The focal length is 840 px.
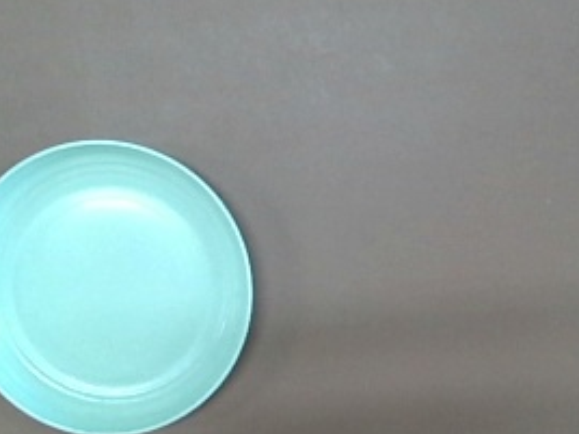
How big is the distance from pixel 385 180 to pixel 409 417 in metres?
0.16

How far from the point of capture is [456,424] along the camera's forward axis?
1.864ft

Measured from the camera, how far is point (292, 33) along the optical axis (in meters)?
0.56

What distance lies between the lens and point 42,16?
22.32 inches

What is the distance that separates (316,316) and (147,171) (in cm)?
14.9

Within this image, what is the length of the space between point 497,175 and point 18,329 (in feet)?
1.12

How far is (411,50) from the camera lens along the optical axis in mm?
556

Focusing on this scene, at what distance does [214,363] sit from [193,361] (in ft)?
0.06

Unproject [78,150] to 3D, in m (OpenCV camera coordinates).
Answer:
(-0.138, -0.043, 0.552)

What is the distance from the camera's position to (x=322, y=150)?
56.2 cm

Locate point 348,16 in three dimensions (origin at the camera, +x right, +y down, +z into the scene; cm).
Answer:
(3.9, -13.1, 55.7)

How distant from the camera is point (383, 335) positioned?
0.57 meters

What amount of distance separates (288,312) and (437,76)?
186mm

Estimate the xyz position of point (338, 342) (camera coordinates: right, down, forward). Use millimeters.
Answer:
(33, 86, 569)

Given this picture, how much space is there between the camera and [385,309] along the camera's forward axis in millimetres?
566

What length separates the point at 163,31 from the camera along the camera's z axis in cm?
56.4

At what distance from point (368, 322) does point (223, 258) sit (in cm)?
10.8

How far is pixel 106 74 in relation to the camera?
567 millimetres
